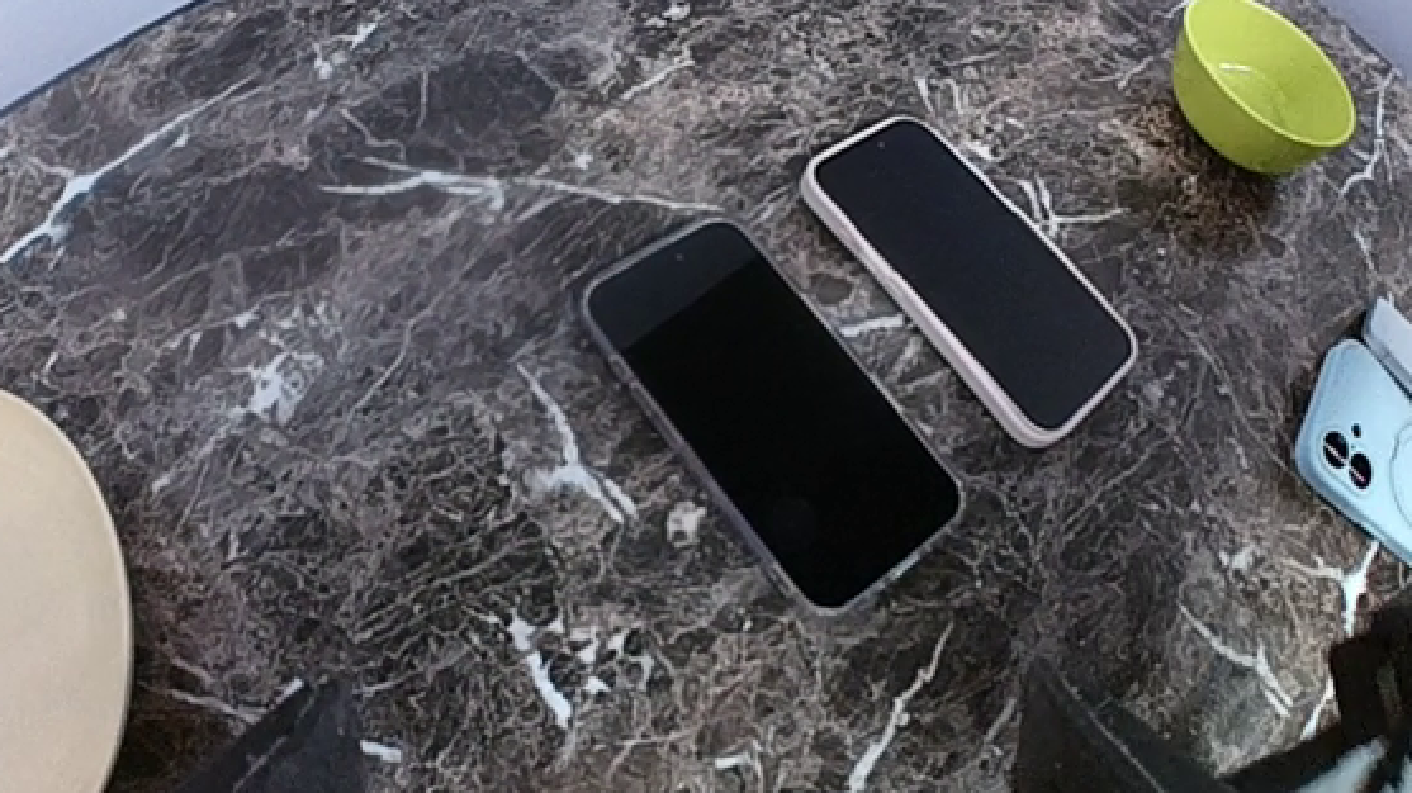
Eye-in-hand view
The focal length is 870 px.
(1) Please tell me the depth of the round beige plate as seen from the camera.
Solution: 22.9 centimetres
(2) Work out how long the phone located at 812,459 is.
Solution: 14.9 centimetres
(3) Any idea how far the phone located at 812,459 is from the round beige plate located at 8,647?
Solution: 30.1 centimetres
